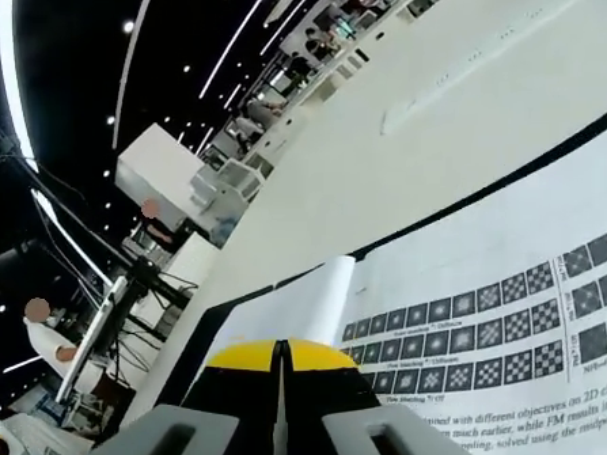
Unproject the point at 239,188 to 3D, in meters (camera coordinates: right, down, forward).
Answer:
(-0.758, -0.470, 3.339)

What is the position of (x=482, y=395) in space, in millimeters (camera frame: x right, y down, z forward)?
(47, 43, 54)

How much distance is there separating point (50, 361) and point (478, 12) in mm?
2493

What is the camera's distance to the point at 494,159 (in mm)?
117

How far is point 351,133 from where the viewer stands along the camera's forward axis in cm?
36.5

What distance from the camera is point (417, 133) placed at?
0.206 metres

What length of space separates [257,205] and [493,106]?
498 mm

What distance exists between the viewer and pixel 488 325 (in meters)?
0.067

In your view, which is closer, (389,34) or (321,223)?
(321,223)

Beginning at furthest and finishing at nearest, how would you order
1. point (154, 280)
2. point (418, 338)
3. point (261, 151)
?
point (261, 151) > point (154, 280) > point (418, 338)

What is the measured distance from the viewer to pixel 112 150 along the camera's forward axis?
377.8cm

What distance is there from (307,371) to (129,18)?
134.83 inches

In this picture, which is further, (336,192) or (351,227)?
(336,192)

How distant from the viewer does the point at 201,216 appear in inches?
160.74

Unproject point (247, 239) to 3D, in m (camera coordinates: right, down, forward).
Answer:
(-0.088, 0.020, 0.447)

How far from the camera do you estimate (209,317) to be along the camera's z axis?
1.098 ft

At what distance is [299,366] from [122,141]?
16.662ft

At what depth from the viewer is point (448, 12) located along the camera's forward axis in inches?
14.04

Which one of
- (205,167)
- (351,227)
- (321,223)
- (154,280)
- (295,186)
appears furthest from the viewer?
(205,167)

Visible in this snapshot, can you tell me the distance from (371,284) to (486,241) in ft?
0.180

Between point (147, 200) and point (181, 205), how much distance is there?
708mm

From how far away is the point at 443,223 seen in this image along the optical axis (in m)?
0.109

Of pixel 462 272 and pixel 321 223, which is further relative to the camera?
pixel 321 223
